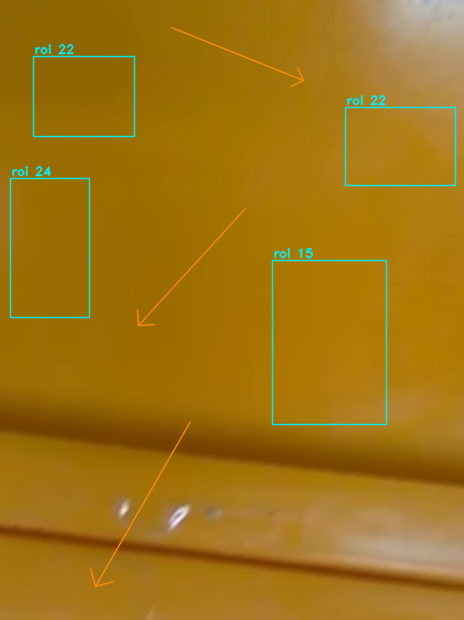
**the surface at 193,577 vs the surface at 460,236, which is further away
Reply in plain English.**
The surface at 460,236 is the more distant one.

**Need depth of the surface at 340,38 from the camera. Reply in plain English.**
It's about 25.1 cm away.

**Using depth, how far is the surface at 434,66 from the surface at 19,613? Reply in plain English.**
Looks like 17.6 cm.

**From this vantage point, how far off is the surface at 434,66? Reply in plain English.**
24.7 cm or so.

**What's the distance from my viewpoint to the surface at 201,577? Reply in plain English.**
I'd say 15.0 cm.

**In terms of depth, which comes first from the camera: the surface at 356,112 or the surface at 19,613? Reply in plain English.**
The surface at 19,613 is closer to the camera.

